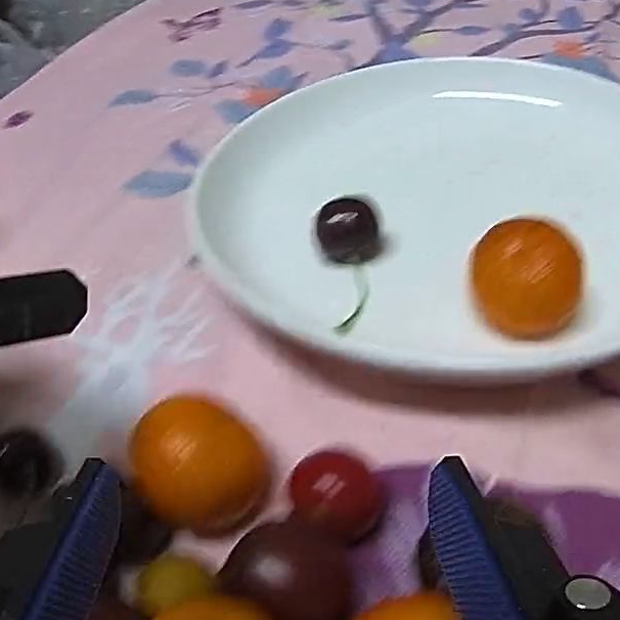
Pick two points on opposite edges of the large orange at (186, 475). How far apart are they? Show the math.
Physical size ≈ 4.0 cm
Edge pixels: (152, 510), (241, 421)
Apparent size = √((241 − 152)² + (510 − 421)²) = 126 px
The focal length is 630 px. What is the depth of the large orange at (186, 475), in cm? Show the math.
Distance from the camera = focal length × physical size / apparent size = 630 × 4.0 / 126 = 20.0 cm
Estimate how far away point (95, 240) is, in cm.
34.1
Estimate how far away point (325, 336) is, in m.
0.206
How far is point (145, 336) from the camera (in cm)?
28.0
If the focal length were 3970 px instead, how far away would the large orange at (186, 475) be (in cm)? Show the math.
Distance from the camera = focal length × physical size / apparent size = 3970 × 4.0 / 126 = 126.0 cm
